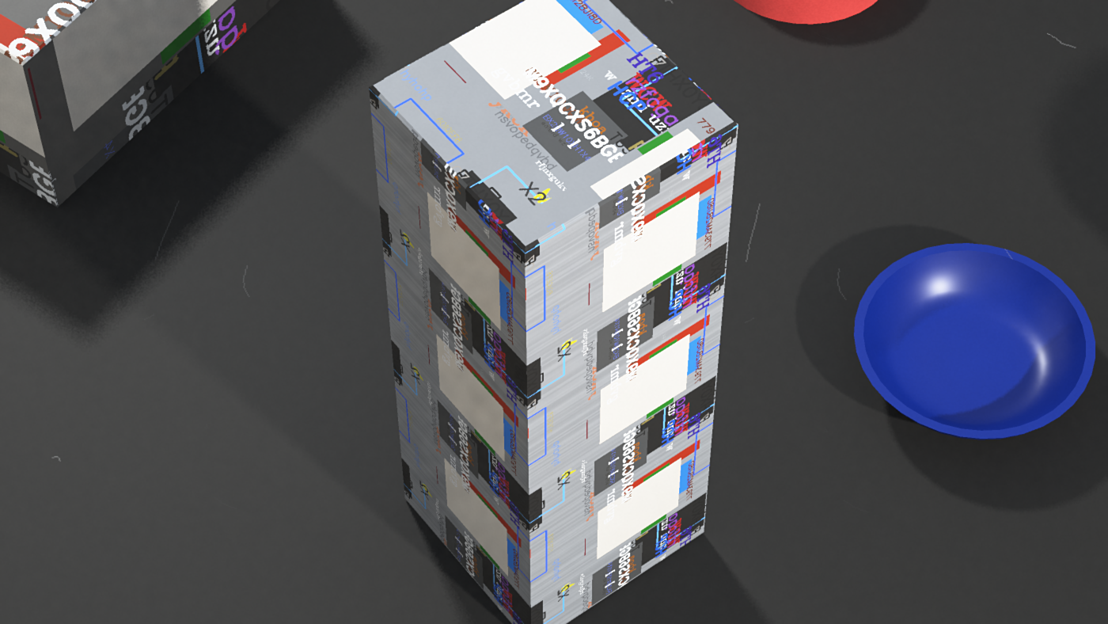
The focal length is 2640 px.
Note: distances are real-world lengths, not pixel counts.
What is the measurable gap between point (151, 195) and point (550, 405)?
0.25 m

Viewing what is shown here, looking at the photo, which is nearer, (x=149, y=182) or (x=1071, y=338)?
(x=1071, y=338)

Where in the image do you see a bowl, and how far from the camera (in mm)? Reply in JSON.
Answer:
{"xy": [974, 340], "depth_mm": 856}

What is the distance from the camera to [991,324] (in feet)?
2.82

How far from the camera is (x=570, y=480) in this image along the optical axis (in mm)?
735

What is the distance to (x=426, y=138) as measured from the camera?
0.66 metres

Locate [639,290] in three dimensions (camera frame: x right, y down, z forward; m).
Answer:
(0.022, -0.006, 0.686)

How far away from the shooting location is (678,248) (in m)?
0.68

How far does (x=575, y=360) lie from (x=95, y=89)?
0.26 metres

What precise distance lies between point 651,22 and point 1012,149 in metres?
0.14

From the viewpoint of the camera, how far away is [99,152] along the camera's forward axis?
2.948ft

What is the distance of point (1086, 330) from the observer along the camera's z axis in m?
0.84

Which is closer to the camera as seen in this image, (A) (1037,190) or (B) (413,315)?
(B) (413,315)

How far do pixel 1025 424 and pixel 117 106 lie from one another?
0.32 metres

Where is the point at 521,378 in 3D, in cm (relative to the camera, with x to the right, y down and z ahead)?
(-0.8, 1.7, 68.3)

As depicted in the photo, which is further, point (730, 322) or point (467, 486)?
point (730, 322)

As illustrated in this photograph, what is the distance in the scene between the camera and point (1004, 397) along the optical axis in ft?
2.77

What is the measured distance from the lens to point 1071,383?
2.733 ft
